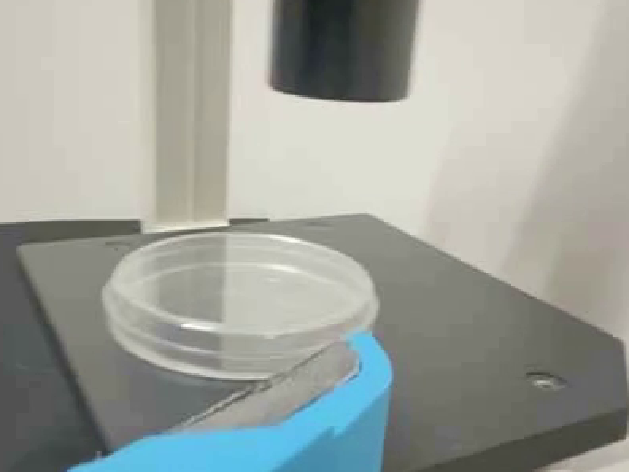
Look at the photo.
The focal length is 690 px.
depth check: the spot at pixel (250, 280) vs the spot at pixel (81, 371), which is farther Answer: the spot at pixel (250, 280)
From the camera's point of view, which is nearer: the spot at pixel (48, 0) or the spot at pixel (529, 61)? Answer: the spot at pixel (529, 61)
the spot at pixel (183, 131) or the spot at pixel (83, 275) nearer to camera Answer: the spot at pixel (83, 275)
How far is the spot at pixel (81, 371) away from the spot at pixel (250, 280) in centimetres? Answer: 7.1 cm
